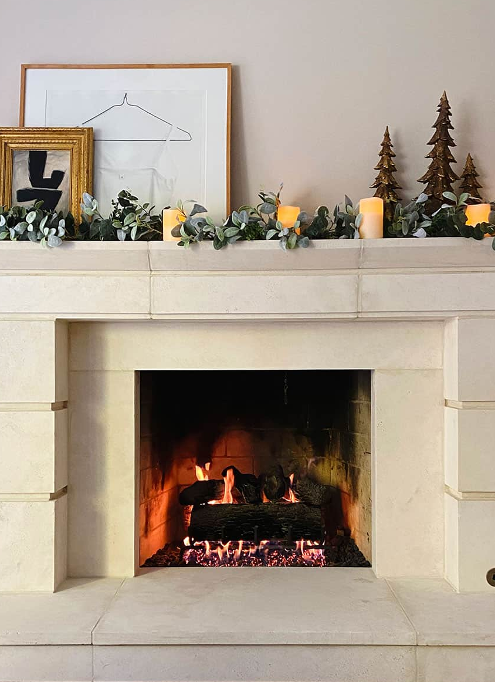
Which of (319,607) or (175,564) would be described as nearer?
(319,607)

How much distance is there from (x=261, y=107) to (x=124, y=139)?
0.44 m

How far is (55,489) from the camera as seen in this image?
2.15 metres

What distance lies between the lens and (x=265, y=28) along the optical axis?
2331 millimetres

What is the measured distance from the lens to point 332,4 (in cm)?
233

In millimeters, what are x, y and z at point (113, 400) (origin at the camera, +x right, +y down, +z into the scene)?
(-433, 194, 2310)

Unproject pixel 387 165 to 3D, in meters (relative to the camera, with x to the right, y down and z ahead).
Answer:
(0.43, -0.53, 2.21)

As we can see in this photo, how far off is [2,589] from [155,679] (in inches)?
23.7

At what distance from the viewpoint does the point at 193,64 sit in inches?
90.8

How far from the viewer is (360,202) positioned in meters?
2.15

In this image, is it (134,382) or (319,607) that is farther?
(134,382)

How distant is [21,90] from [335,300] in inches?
46.7

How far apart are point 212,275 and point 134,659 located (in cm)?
109

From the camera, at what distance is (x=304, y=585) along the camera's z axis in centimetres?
215

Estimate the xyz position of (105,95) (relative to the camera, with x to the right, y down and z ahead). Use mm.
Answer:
(-443, -763, 2307)

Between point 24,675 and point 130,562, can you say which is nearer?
point 24,675

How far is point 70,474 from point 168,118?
117cm

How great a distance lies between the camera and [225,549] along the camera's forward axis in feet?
8.42

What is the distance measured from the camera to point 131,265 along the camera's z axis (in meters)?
2.13

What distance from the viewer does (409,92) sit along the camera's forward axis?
7.56ft

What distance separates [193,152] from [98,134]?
11.9 inches
